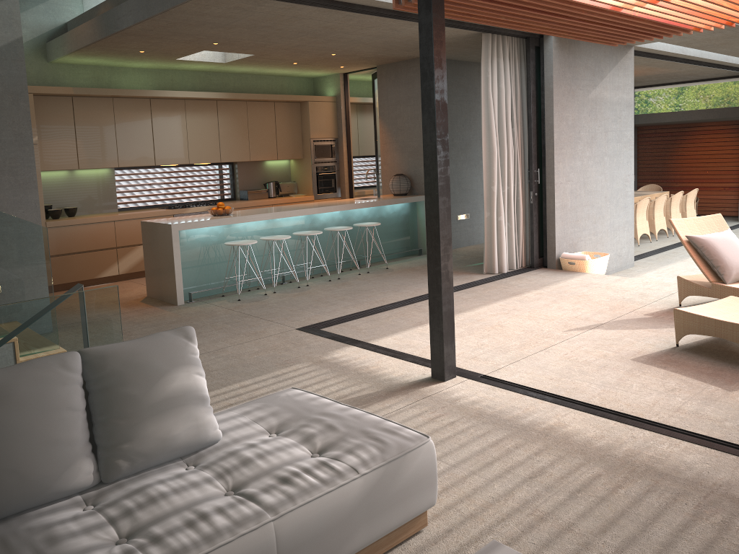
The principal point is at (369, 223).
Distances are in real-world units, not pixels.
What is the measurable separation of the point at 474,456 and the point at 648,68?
36.1 ft

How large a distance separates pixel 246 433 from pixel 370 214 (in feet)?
21.2

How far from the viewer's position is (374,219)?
30.0 ft

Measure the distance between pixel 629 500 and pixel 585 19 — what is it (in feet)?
15.6

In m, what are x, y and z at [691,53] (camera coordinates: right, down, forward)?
(5.39, -2.86, 10.70)

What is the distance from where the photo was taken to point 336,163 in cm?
1108

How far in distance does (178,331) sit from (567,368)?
2.93 m

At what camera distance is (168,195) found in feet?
32.2

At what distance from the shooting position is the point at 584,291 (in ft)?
22.5

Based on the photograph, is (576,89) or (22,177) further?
(576,89)

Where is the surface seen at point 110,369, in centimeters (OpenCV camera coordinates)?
(-98, 55, 241)

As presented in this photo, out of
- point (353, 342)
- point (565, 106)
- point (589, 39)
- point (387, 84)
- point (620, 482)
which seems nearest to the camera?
point (620, 482)

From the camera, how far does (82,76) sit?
8.74 m

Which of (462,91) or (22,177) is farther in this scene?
(462,91)

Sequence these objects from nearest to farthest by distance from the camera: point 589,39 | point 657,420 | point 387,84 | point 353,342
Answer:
point 657,420, point 353,342, point 589,39, point 387,84

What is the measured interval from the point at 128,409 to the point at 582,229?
7264mm

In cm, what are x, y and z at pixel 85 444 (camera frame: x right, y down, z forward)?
(-103, 80, 231)

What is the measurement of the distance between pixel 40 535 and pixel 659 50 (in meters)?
10.4

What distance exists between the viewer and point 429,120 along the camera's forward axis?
4.16m

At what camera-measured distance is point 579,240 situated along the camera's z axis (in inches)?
335

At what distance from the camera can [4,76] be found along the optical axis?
575 centimetres

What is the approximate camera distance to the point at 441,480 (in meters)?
3.02

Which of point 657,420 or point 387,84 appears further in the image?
point 387,84
